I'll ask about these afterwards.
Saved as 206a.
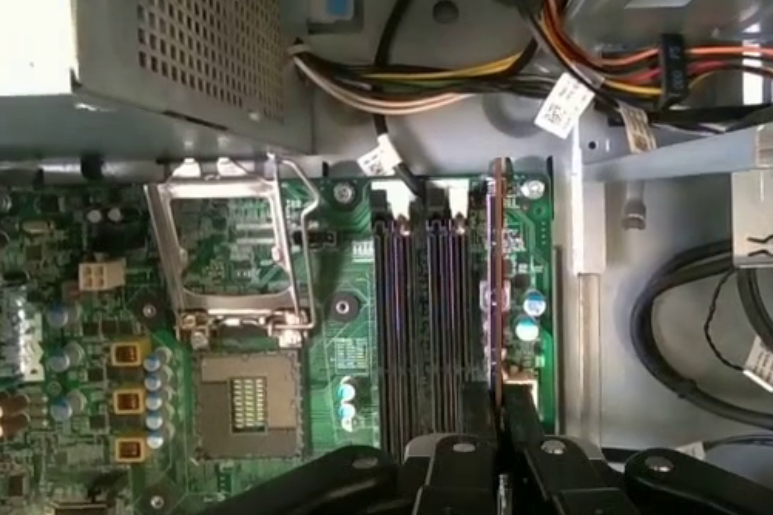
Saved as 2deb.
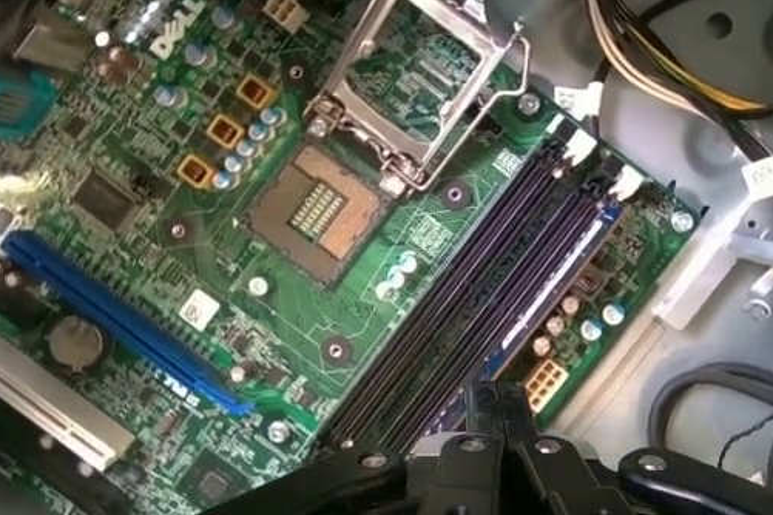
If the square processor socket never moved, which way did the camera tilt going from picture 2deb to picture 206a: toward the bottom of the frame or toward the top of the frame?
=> toward the top of the frame
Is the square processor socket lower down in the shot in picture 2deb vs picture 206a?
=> no
